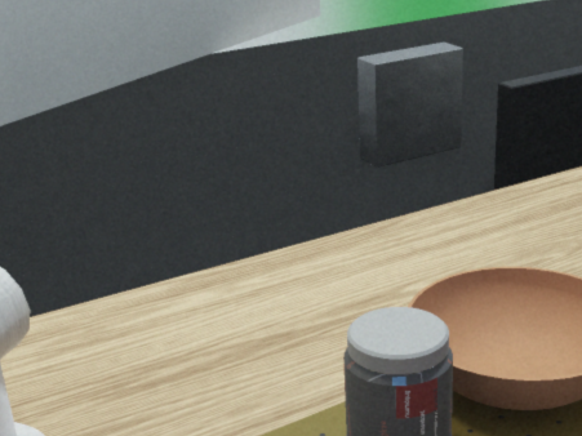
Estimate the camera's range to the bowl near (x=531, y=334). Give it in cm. about 80 centimetres
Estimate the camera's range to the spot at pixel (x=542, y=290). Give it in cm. about 81 centimetres
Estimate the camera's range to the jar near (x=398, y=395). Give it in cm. about 61 centimetres
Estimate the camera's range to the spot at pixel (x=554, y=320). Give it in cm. about 79 centimetres
